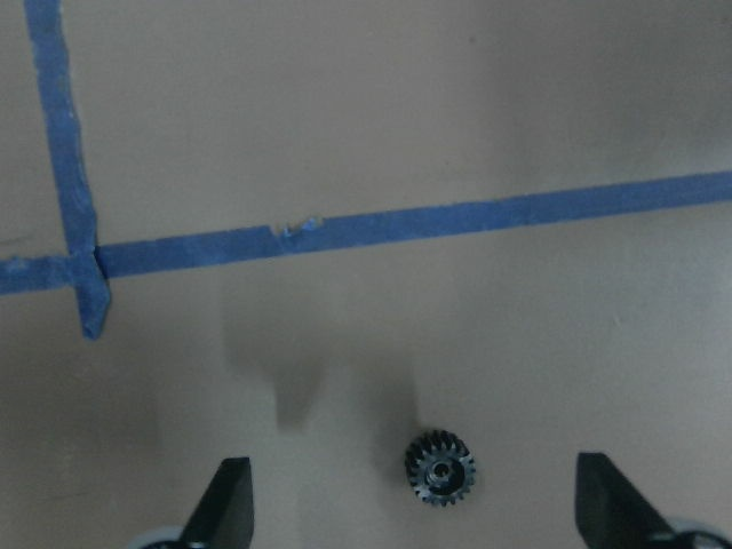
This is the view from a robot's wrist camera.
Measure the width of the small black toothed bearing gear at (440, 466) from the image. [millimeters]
The physical width of the small black toothed bearing gear at (440, 466) comes out to 22 mm.
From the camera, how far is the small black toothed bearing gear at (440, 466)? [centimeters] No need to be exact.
The distance between the lens and the small black toothed bearing gear at (440, 466) is 17 cm.
